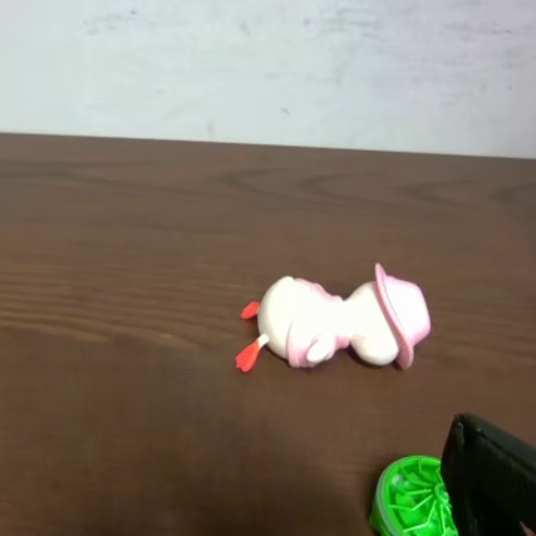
How far apart are the fingertips and the pink duck toy @ (313,322)? It's 21.4 cm.
How much further along its pointing direction must the tool tip go to reach the level of the green round toy @ (413,503)? Approx. 7.9 cm.
Compute the x-y correction (gripper frame, no approach) needed to point the gripper at the green round toy @ (413,503). 9.5 cm to the right and 12.1 cm down, roughly.
